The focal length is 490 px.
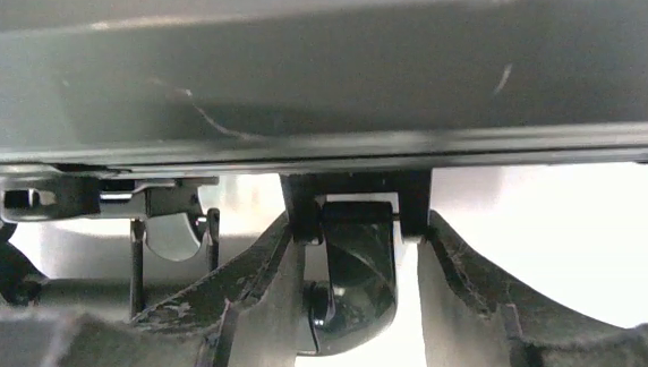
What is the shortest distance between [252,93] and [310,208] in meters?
0.06

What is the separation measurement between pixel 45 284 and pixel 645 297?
193 mm

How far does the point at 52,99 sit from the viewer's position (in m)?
0.08

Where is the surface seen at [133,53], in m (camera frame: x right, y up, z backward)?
(-0.026, 0.018, -0.068)

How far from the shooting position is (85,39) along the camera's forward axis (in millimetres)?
67

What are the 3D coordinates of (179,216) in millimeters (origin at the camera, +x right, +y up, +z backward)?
(-42, -10, -149)

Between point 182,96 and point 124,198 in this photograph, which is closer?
point 182,96

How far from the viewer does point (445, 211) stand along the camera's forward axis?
159 millimetres

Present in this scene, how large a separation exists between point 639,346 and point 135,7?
0.07 m

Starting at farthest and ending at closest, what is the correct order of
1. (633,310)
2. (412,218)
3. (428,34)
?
1. (633,310)
2. (412,218)
3. (428,34)

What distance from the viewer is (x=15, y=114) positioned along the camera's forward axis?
0.08m

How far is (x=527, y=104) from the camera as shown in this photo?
0.06 meters

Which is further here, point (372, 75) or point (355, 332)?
point (355, 332)

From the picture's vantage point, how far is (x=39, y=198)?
4.55 inches

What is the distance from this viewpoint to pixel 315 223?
12.8 cm

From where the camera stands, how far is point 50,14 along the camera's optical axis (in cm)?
6.6

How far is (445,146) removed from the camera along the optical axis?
7.5cm

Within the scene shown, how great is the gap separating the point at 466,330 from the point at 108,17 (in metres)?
0.06

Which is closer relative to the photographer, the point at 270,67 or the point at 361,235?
the point at 270,67

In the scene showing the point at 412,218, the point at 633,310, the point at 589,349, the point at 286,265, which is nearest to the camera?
the point at 589,349

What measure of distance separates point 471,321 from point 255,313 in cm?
3.2

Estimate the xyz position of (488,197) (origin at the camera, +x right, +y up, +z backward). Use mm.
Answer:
(54, -5, -156)
